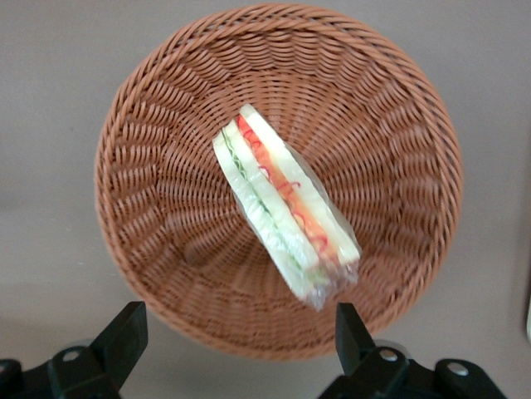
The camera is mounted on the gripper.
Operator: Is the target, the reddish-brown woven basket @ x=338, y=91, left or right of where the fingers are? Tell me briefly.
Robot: The reddish-brown woven basket @ x=338, y=91? right.
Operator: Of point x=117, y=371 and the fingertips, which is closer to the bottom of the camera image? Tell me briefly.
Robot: Point x=117, y=371 is nearer the bottom of the camera image than the fingertips.
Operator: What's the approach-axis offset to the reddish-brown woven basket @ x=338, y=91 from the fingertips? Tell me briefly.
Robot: Estimated 0.129 m.
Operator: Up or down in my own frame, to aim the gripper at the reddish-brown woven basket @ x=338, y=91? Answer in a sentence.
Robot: Move up.
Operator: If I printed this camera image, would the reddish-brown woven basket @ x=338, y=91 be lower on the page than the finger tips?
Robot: No.
